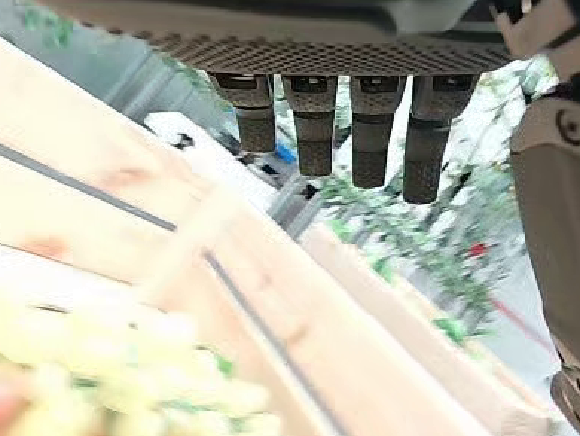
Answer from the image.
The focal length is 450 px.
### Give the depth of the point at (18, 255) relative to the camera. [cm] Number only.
39.8

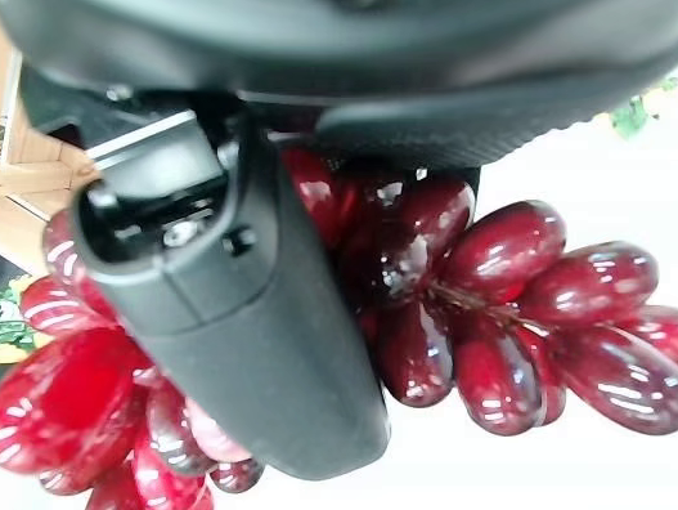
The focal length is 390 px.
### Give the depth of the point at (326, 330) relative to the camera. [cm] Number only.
6.4

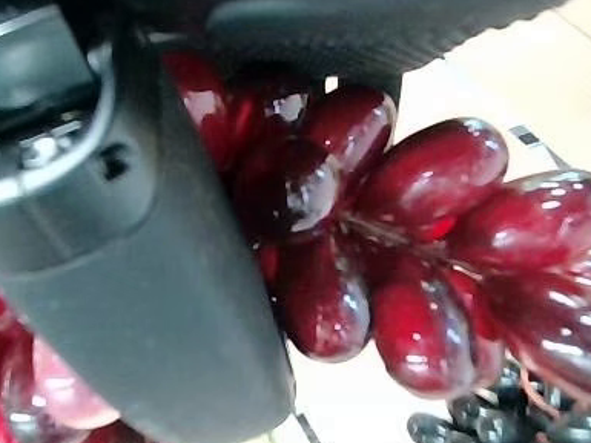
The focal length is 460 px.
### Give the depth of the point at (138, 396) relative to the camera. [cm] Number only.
6.8

